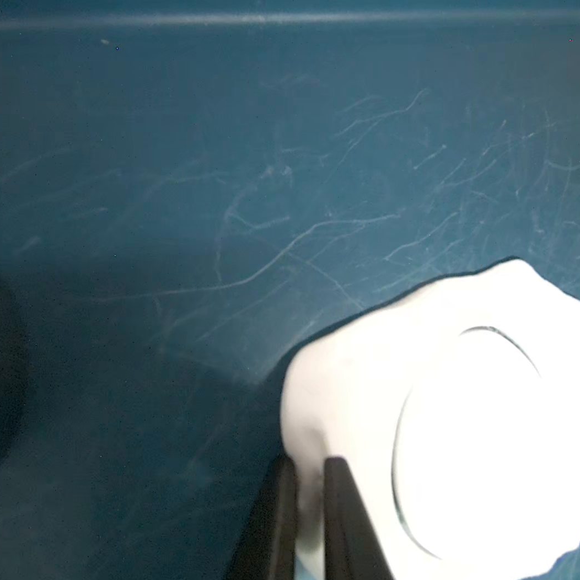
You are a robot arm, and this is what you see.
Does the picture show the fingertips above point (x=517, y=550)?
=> Yes.
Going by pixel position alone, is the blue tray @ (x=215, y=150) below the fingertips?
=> No.
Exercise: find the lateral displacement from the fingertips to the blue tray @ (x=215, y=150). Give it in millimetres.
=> Left: 26 millimetres.
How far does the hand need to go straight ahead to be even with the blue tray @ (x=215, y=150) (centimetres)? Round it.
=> 4 centimetres.
